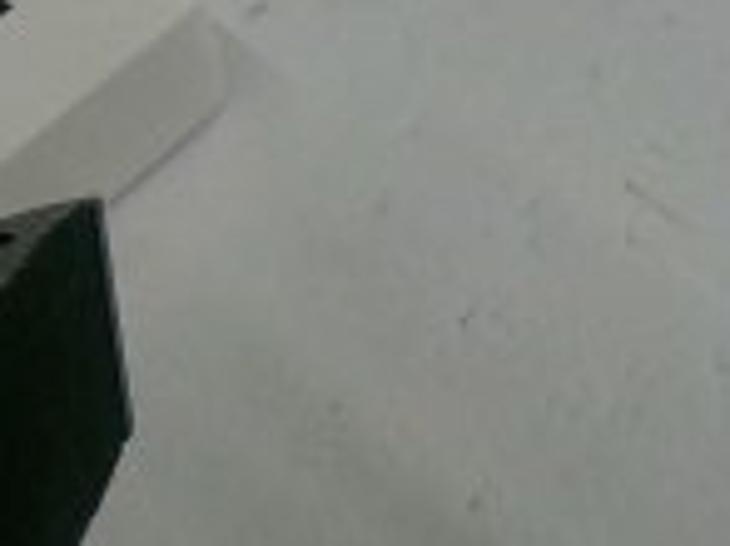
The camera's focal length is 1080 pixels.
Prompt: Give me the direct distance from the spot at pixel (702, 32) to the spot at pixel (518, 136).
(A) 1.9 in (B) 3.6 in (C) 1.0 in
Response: (A) 1.9 in

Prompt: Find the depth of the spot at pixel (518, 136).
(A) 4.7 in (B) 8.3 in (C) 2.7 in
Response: (B) 8.3 in

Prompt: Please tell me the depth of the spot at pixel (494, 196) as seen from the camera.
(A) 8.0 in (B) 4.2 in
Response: (A) 8.0 in

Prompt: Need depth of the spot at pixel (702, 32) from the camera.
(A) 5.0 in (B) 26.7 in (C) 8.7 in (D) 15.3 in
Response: (C) 8.7 in

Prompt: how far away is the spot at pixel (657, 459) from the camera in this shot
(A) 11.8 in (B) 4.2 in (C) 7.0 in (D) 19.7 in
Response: (C) 7.0 in

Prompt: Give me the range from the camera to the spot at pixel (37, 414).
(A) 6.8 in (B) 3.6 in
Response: (B) 3.6 in

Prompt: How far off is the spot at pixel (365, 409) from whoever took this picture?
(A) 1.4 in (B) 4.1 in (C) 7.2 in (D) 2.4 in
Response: (C) 7.2 in

